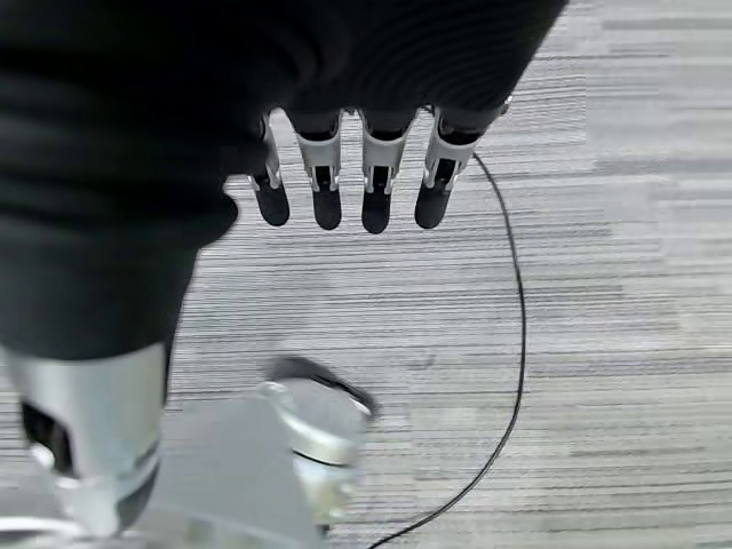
The z-distance from the camera to the spot at 440,510 is 49.3 centimeters.
From the viewpoint of this photo, the spot at 574,422 is 51.4 centimeters away.
The scene depth at the spot at 161,222 is 6.0 centimeters.
As the crow flies, the spot at 564,40 to the spot at 161,222 is 88.2 centimeters.
